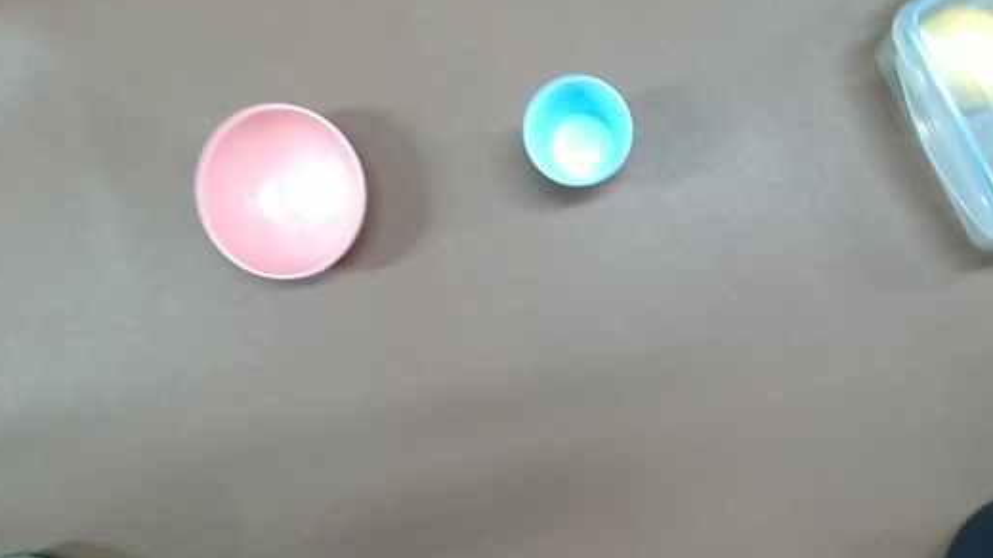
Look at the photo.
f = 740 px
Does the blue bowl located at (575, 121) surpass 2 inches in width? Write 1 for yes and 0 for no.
1

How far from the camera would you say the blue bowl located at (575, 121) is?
58.0 centimetres.

